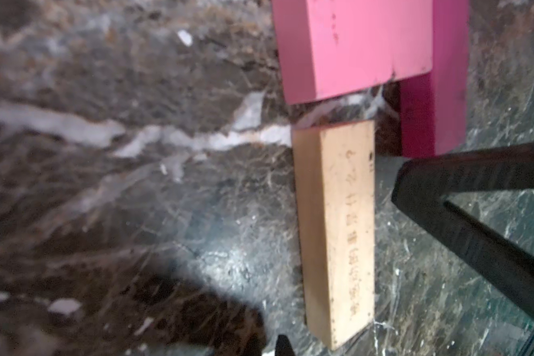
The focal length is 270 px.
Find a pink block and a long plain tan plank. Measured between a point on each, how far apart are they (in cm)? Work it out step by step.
Pink block: pixel (353, 24), depth ~ 7.7 cm
Long plain tan plank: pixel (332, 149), depth ~ 8.2 cm
Difference in the image plane ~ 3.3 cm
Depth difference = 8.2 - 7.7 = 0.5 cm
Straight-line distance = sqrt(difference in the image plane**2 + depth difference**2) = sqrt(3.3**2 + 0.5**2) = 3.3 cm
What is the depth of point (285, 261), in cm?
9.9
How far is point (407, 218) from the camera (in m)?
0.14
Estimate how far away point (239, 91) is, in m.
0.08
